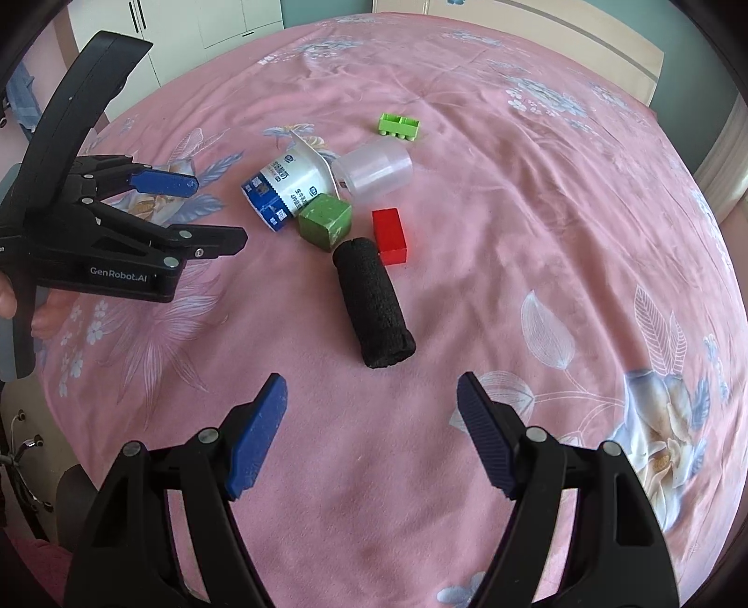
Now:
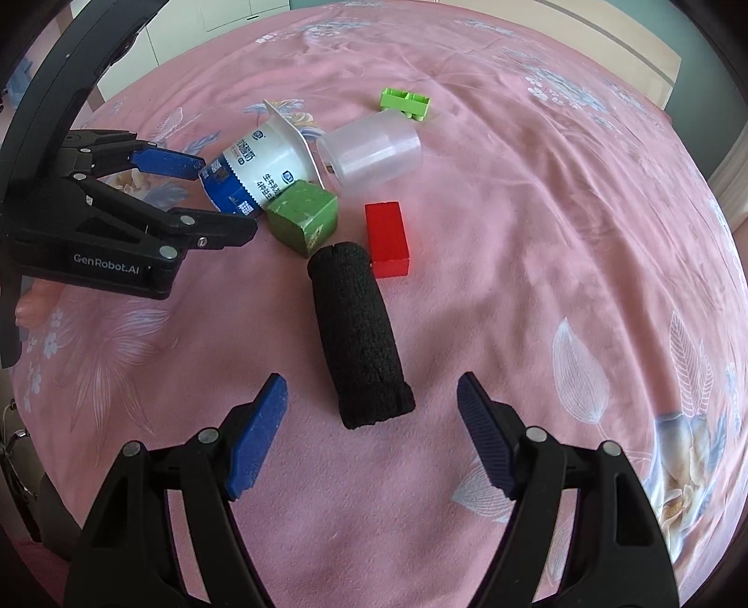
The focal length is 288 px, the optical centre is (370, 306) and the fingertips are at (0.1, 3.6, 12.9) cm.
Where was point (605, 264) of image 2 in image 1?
[570, 249]
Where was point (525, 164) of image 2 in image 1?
[500, 172]
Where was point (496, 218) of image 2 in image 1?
[474, 218]
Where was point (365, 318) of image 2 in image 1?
[377, 286]
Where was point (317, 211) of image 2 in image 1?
[338, 216]
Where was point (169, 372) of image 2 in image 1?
[221, 342]
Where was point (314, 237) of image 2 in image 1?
[335, 236]
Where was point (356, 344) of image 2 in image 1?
[372, 303]
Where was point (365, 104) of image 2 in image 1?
[365, 128]
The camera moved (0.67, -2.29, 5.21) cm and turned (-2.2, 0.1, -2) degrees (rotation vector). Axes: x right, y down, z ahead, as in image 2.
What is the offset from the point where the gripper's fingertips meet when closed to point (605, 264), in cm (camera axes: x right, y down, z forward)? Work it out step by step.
Match in image 1: (570, 249)
Lens distortion: too large to triangulate
Depth ≈ 16.7 cm
Right of the camera ≈ 18.4 cm
Down from the camera ≈ -3.3 cm
From the fingertips = (right, down, depth) − fingertips = (18.4, -3.3, 16.7) − (0.1, 3.6, 12.9) = (18.3, -6.9, 3.8) cm
Would closing now pinch that exact spot? no
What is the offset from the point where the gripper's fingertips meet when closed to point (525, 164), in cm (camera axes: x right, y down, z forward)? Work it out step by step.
Match in image 1: (500, 172)
Lens distortion: too large to triangulate
Depth ≈ 21.0 cm
Right of the camera ≈ 14.0 cm
Down from the camera ≈ -12.9 cm
From the fingertips = (right, down, depth) − fingertips = (14.0, -12.9, 21.0) − (0.1, 3.6, 12.9) = (13.9, -16.5, 8.1) cm
Would closing now pinch that exact spot? no
